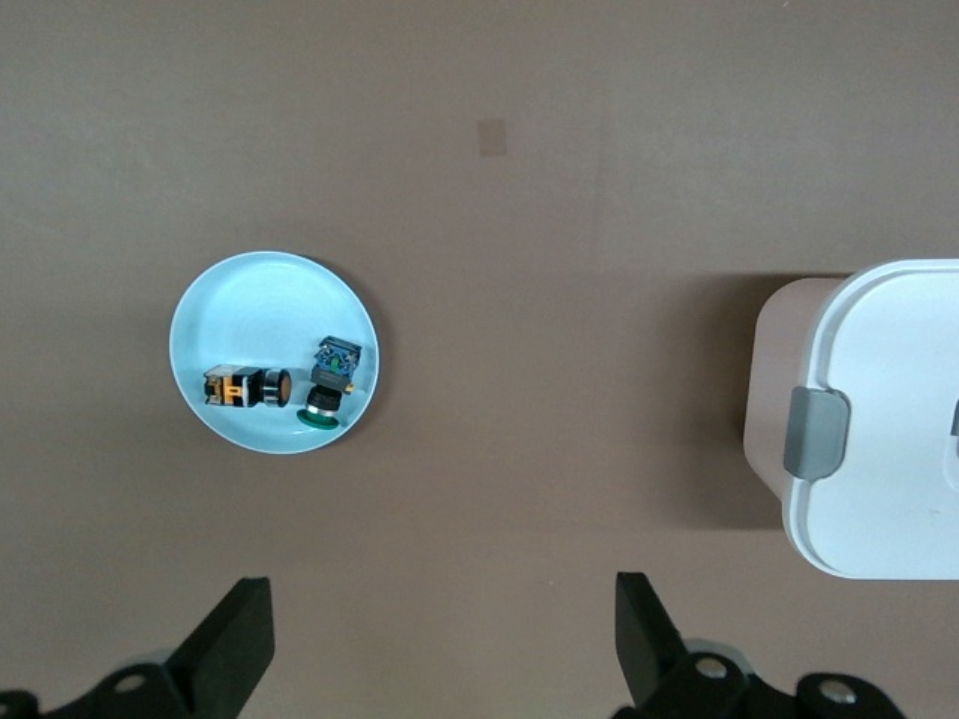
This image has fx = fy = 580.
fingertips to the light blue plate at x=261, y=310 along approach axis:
365 millimeters
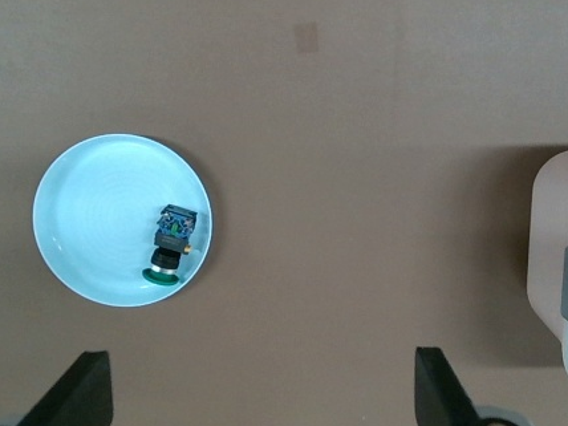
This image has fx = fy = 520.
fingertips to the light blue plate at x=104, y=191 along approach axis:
381 millimeters
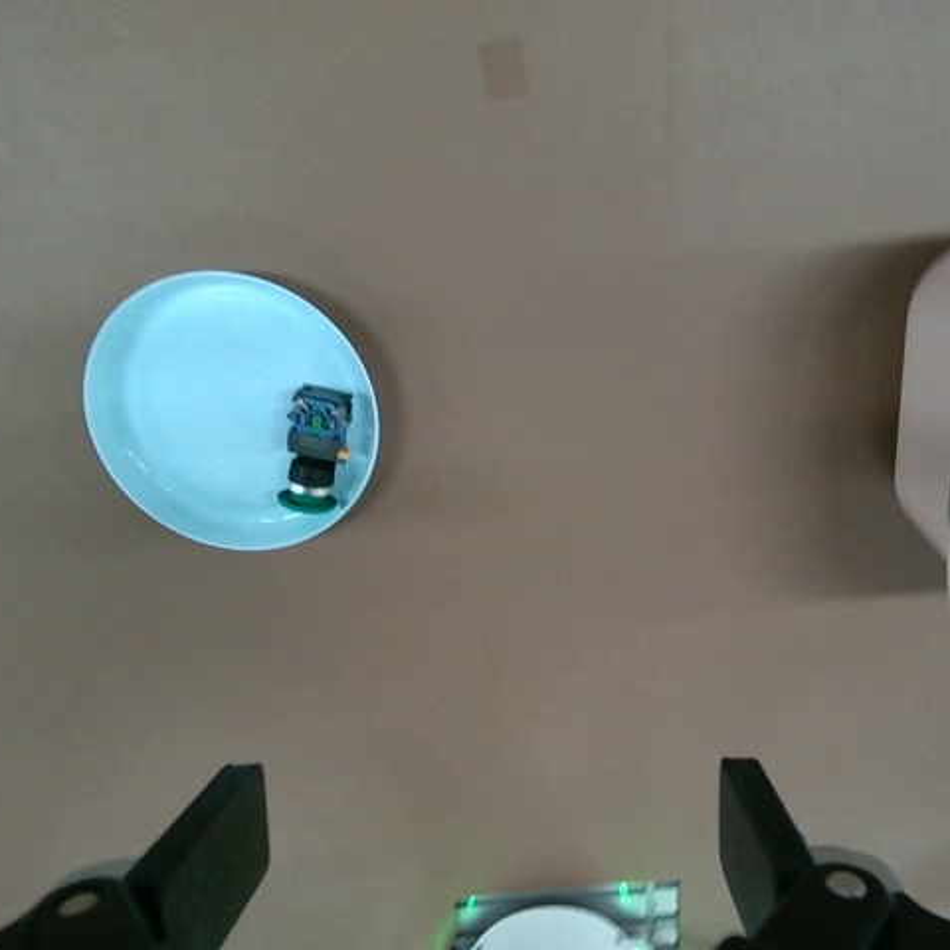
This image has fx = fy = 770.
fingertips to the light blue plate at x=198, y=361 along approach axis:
337 millimeters
